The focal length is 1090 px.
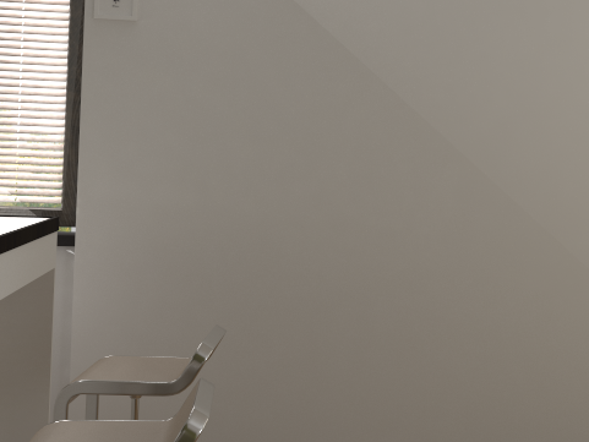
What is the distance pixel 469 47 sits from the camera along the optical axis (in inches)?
192

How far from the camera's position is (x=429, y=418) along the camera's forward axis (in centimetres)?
498

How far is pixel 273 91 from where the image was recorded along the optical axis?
486cm

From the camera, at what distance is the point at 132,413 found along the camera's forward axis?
11.2 feet

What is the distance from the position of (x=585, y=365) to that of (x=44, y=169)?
8.73 feet

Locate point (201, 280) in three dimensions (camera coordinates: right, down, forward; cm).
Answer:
(-40, 26, 490)

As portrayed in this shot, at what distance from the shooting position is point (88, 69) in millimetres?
4819

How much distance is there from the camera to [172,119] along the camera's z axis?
15.9 feet

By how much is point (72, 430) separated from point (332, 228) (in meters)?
2.38

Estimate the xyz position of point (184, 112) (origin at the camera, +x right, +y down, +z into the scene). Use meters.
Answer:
(-0.48, -0.48, 4.85)

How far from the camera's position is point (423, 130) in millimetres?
4893

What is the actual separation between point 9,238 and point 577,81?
2.70 m

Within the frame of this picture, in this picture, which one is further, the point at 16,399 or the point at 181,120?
the point at 181,120

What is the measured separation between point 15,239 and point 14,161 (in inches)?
65.7

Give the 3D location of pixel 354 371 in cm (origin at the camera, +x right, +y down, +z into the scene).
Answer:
(27, 68, 495)

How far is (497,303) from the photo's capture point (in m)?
4.96

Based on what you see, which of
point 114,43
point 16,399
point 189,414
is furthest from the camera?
point 114,43

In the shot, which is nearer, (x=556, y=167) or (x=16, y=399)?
(x=16, y=399)

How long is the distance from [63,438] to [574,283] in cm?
300

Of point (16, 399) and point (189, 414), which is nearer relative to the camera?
point (189, 414)

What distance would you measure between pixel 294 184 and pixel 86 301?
1.03 meters

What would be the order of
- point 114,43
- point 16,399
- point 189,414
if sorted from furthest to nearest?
point 114,43
point 16,399
point 189,414
